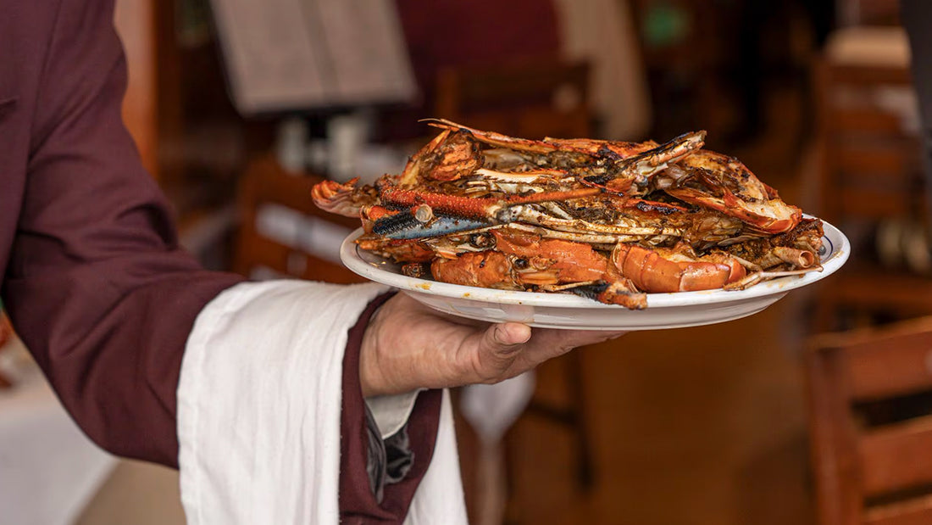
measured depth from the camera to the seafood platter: 905 millimeters
